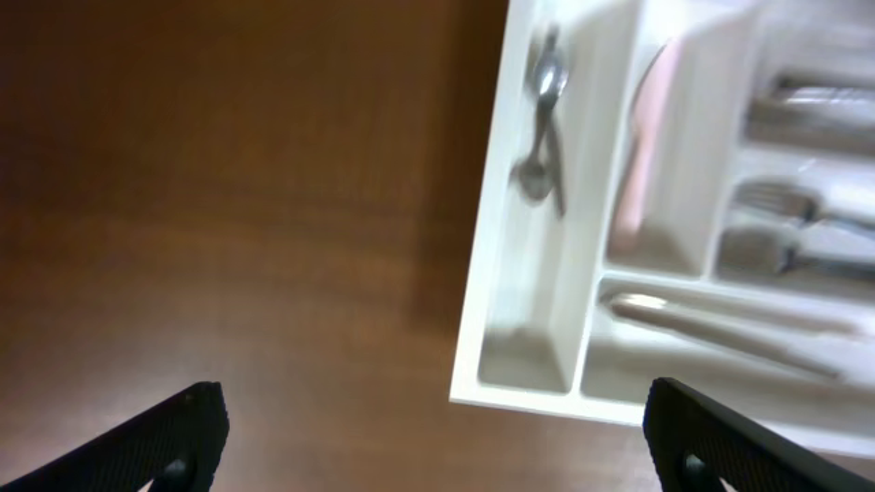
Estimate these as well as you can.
Q: left or right of the jaws: the fork @ (788,200)
A: It's right for the fork @ (788,200).
Q: Must the end effector translate rightward to align with the spoon @ (548,77)?
A: yep
Q: How far ahead of the fingertips is the spoon @ (548,77), measured along the gripper's pointing direction, in m?
A: Approx. 0.298 metres.
